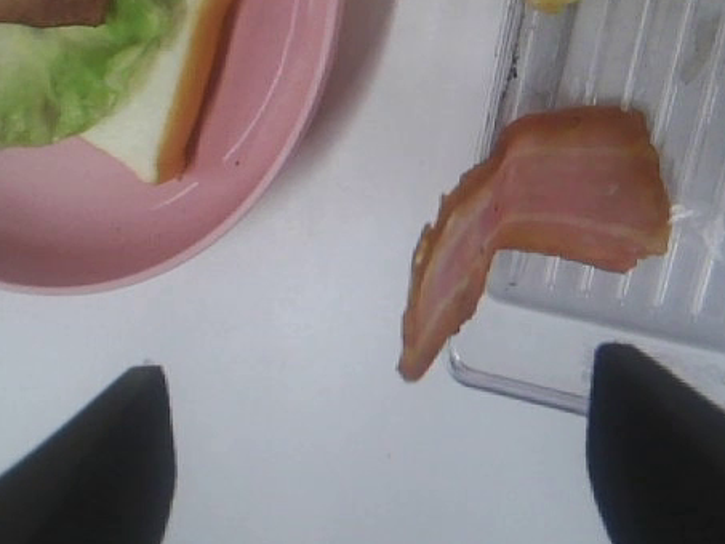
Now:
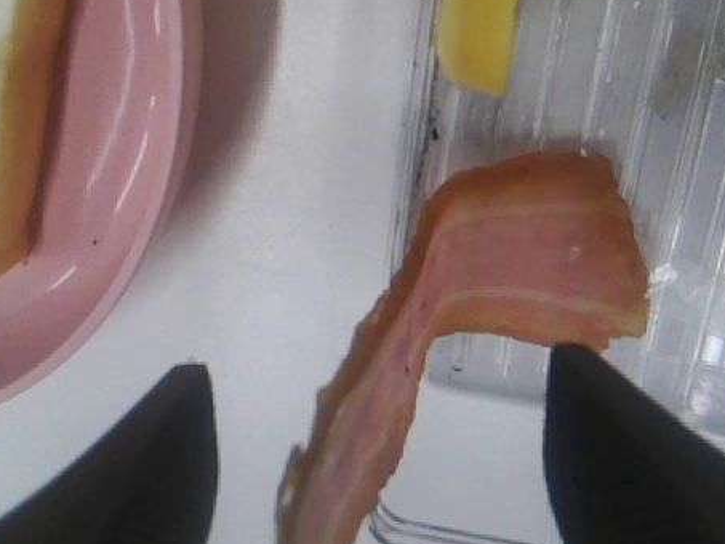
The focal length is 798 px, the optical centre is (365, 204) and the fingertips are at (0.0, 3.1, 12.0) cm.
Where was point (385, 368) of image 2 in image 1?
[472, 225]
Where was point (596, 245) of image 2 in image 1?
[630, 183]
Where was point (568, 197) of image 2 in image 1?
[610, 143]
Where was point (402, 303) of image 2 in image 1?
[483, 184]
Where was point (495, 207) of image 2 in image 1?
[553, 146]
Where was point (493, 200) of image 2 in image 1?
[552, 140]
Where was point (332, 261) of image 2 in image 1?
[420, 191]
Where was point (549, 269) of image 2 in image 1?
[592, 200]
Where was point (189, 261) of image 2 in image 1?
[305, 187]
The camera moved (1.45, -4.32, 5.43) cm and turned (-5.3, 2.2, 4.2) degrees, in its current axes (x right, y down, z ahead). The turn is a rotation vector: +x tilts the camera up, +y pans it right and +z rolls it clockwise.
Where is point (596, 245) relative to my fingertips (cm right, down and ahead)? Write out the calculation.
In image 1: (630, 183)
Lens distortion: small
Without the rotation = (630, 183) rotated by (5.3, -2.2, -4.2) degrees = (593, 91)
Shift in y = 91 − 245 = -154 px
Pixels from centre = 91 − 204 = -113 px
Depth = (focal length × move down − pixels from centre × move ahead) / shift = (798 × (-4.32) − (-113) × 5.43) / (-154) = (-3447.36 − (-613.59)) / (-154) = -2833.77 / (-154) = 18.4 cm
Right of the camera = (x − centre x) × depth / focal length = (596 − 365) × 18.4 / 798 = 5.3 cm
Down from the camera = (y − centre y) × depth / focal length = (245 − 204) × 18.4 / 798 = 0.9 cm
From the fingertips = (right, down, depth) − fingertips = (5.3, 0.9, 18.4) − (0.0, 3.1, 12.0) = (5.3, -2.2, 6.4) cm
Would the fingertips close on that exact spot? no
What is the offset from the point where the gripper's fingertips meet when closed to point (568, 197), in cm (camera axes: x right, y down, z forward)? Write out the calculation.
In image 1: (610, 143)
Lens distortion: small
Without the rotation = (610, 143) rotated by (5.3, -2.2, -4.2) degrees = (572, 52)
Shift in y = 52 − 197 = -145 px
Pixels from centre = 52 − 204 = -152 px
Depth = (focal length × move down − pixels from centre × move ahead) / shift = (798 × (-4.32) − (-152) × 5.43) / (-145) = (-3447.36 − (-825.36)) / (-145) = -2622 / (-145) = 18.1 cm
Right of the camera = (x − centre x) × depth / focal length = (568 − 365) × 18.1 / 798 = 4.6 cm
Down from the camera = (y − centre y) × depth / focal length = (197 − 204) × 18.1 / 798 = -0.2 cm
From the fingertips = (right, down, depth) − fingertips = (4.6, -0.2, 18.1) − (0.0, 3.1, 12.0) = (4.6, -3.3, 6.1) cm
Would the fingertips close on that exact spot? no
